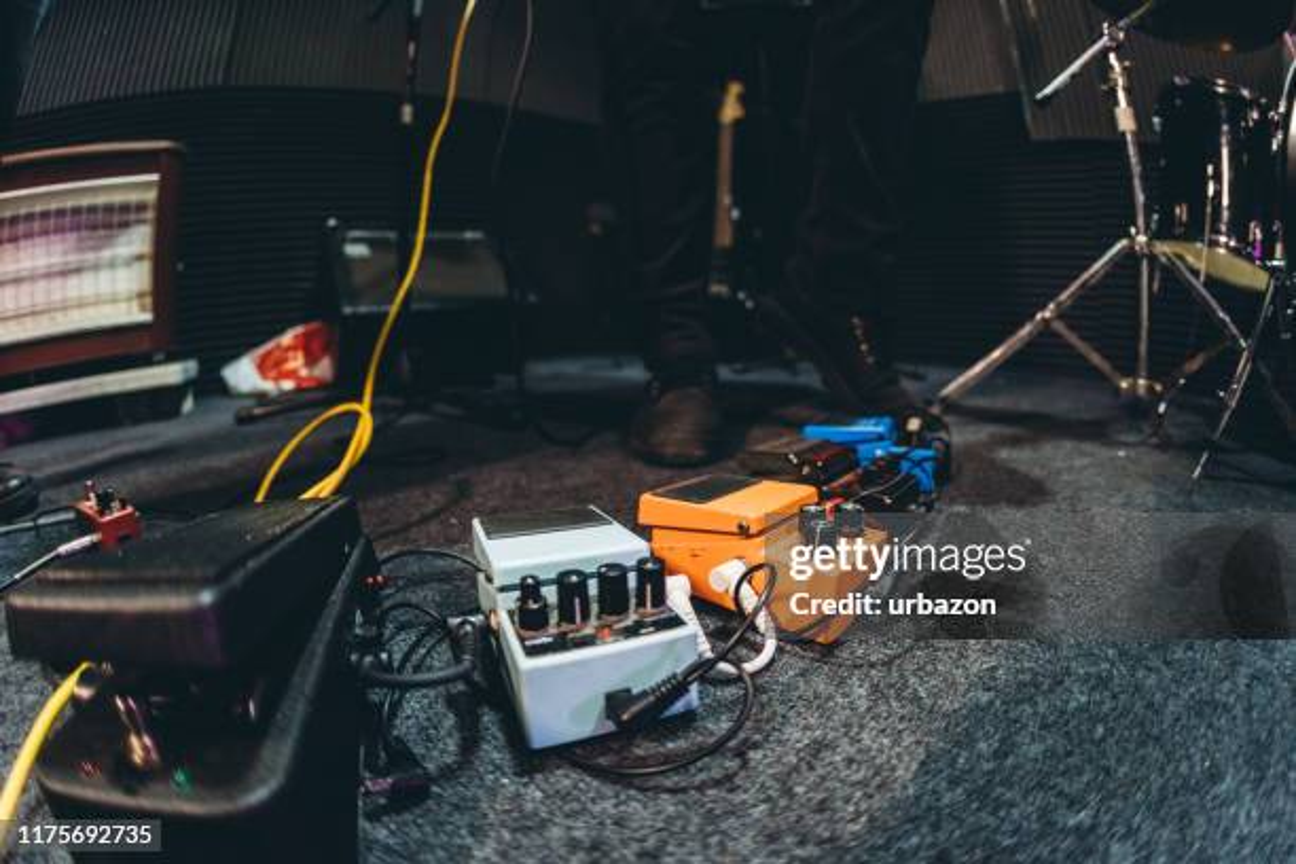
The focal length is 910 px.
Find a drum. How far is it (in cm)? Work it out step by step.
Pixel: (1216, 170)
Edges: (1197, 79), (1237, 255)
Size in the image = √((1237 - 1197)² + (255 - 79)²) = 180 px
Physical size ≈ 22.9 cm
Depth = focal length · physical size / size in the image = 910 · 22.9 / 180 = 115.8 cm
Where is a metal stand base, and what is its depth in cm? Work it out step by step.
Pixel: (1093, 354)
Edges: (941, 392), (1225, 316)
Size in the image = √((1225 - 941)² + (392 - 316)²) = 294 px
Physical size ≈ 42.2 cm
Depth = focal length · physical size / size in the image = 910 · 42.2 / 294 = 130.6 cm
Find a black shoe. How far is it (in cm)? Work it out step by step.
Pixel: (839, 354)
Edges: (765, 295), (909, 414)
Size in the image = √((909 - 765)² + (414 - 295)²) = 187 px
Physical size ≈ 25.9 cm
Depth = focal length · physical size / size in the image = 910 · 25.9 / 187 = 126.0 cm
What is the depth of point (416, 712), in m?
0.673
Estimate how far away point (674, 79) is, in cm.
120.2
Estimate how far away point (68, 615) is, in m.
0.509
